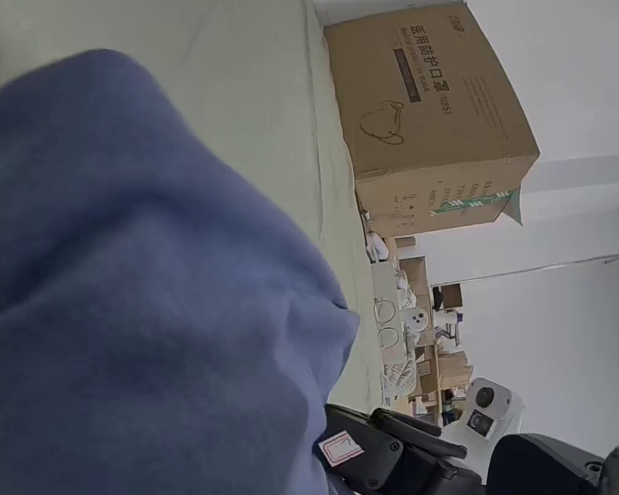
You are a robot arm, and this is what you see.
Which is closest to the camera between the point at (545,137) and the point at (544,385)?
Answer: The point at (545,137)
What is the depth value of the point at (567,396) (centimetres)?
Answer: Approx. 264 centimetres
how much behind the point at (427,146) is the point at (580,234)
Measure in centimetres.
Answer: Approx. 199 centimetres
